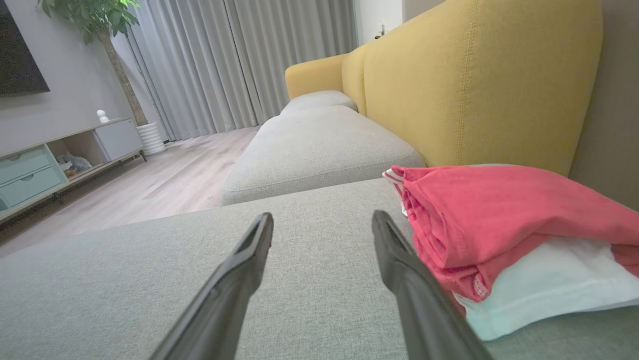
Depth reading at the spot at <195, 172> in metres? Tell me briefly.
The depth of the spot at <195, 172> is 2.00 meters.
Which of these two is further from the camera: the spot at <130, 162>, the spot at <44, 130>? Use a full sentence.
Of the two, the spot at <130, 162> and the spot at <44, 130>, the farther is the spot at <130, 162>.
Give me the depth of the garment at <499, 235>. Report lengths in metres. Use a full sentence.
Relative to the camera, the garment at <499, 235> sits at a depth of 0.17 meters.
